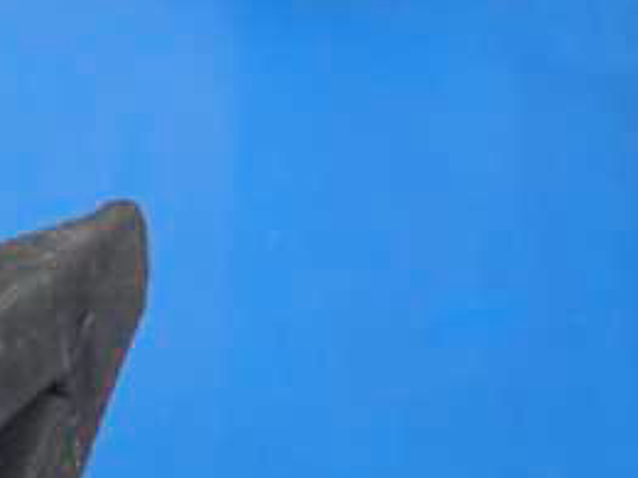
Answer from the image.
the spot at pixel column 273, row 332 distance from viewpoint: 491 mm
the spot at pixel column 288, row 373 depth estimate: 481 mm
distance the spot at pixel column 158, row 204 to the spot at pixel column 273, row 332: 66 mm
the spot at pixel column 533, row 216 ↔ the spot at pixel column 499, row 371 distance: 65 mm
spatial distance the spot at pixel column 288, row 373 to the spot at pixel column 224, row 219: 66 mm
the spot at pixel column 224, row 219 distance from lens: 521 mm
